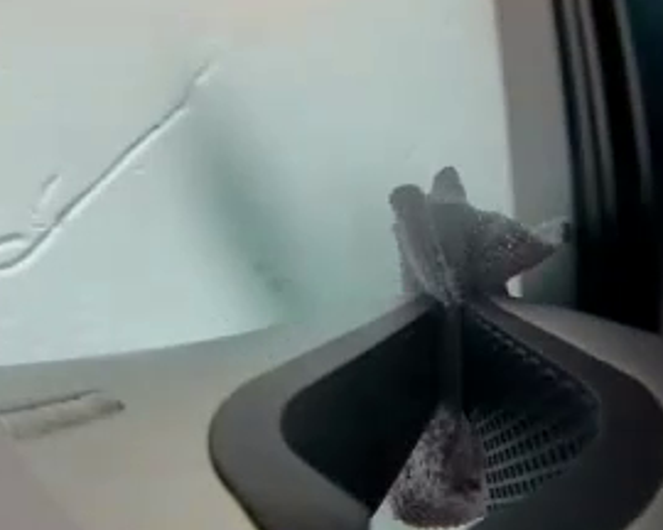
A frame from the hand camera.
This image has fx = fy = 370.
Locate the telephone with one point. This photo doesn't show any telephone.
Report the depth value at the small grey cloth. I'd estimate 0.104 m.
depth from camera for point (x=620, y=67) 0.077 m, roughly.
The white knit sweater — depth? No white knit sweater in view, so I can't say.
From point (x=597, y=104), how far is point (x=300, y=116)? approx 0.127 m
